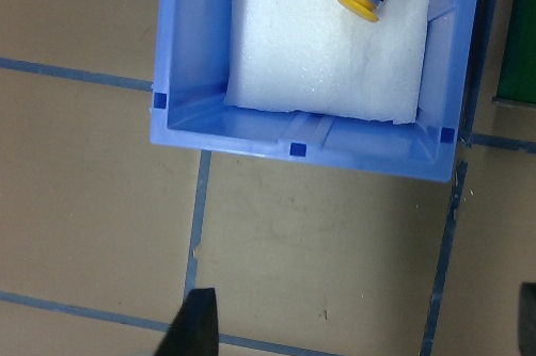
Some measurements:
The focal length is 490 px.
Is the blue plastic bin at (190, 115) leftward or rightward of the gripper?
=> left
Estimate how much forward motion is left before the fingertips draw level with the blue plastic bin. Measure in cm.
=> 20.8
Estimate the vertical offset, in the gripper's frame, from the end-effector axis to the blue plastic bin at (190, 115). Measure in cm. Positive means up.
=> 3.8
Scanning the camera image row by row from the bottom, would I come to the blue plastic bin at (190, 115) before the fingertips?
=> no
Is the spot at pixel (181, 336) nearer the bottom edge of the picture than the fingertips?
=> yes
